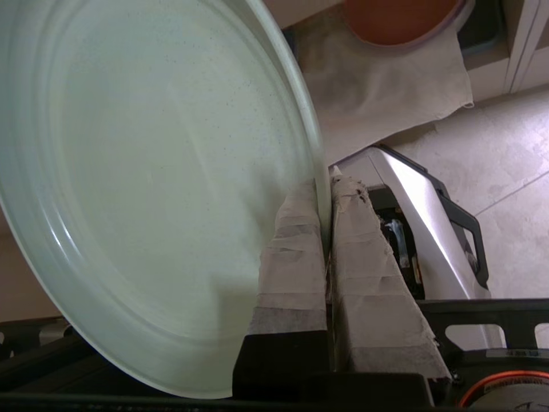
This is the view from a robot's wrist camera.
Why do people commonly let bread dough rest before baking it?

Resting gives the yeast time to produce gas, which makes the dough rise.

Estimate the distance that separates the off-white cloth at pixel (390, 86) and the point at pixel (395, 18). (in cm) No need to be exact.

Looks like 10 centimeters.

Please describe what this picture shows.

A gripper with tape-wrapped fingers holds the rim of a large pale green plate, with a light cloth, a reddish-brown round item and a pale floor visible beyond it.

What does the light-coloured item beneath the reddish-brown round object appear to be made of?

It appears to be fabric.

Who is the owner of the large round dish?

The photo cannot show that.

Tell me the distance from the viewpoint to point (58, 81). (in cm) No need to be exact.

Looks like 18 centimeters.

If I'm looking through this camera, how far away is point (437, 198)? (in cm) No need to be exact.

81 centimeters from the camera.

How far is the point at pixel (395, 18) from where the picture was taken? (in cm) No need to be exact.

It's roughly 54 centimeters from the lens.

